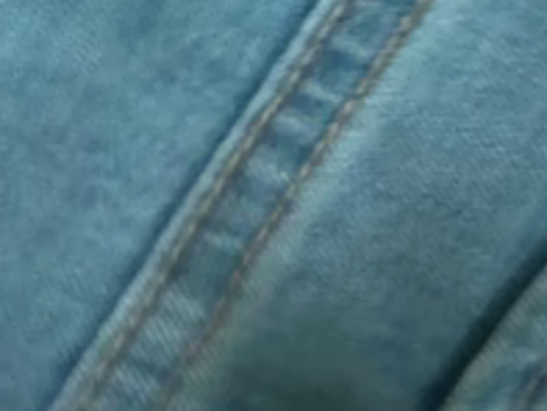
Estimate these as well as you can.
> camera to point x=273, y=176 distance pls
92 millimeters
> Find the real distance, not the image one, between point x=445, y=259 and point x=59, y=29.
45 millimeters
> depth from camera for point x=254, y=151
92 millimeters
